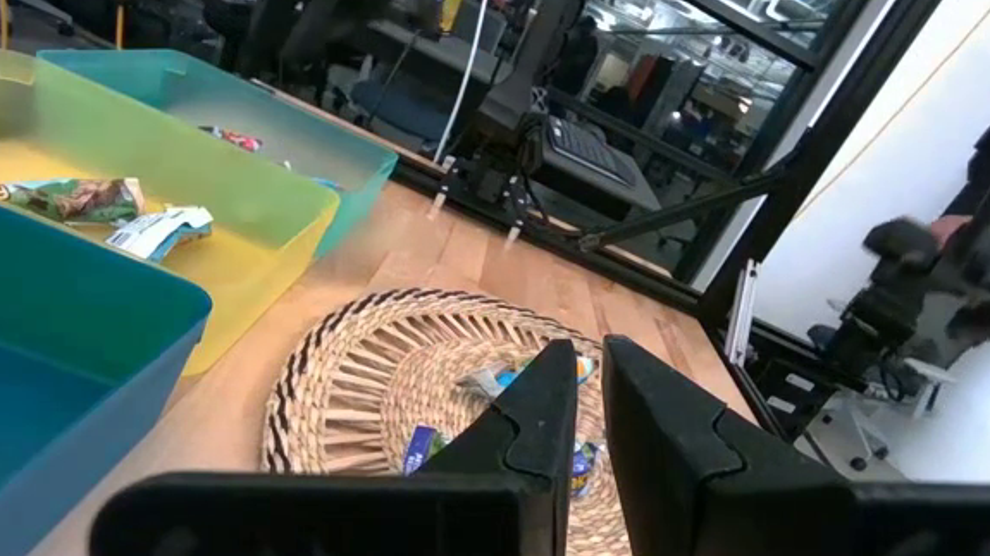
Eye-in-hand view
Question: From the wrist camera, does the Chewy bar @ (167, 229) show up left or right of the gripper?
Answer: left

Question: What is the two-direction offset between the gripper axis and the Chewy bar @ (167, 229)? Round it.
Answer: 23 cm left / 4 cm down

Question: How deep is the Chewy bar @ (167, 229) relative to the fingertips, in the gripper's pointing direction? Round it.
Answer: 24 cm

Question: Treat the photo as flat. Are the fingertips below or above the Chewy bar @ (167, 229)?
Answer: below

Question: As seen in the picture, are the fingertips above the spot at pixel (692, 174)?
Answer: no

